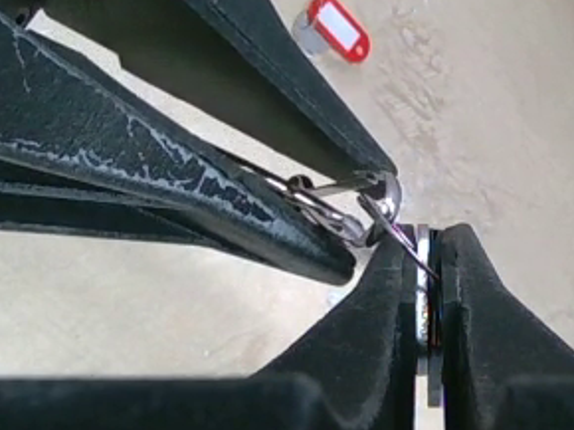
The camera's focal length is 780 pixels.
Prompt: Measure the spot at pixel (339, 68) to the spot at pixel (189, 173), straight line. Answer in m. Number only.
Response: 0.370

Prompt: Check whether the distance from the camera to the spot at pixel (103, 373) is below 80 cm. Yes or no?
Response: yes

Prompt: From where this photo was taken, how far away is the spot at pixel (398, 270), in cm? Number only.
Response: 11.4

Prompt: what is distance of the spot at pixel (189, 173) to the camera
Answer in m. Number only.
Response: 0.120

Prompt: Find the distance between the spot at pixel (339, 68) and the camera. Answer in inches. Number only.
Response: 18.8

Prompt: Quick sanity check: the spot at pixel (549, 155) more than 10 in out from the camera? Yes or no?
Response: yes

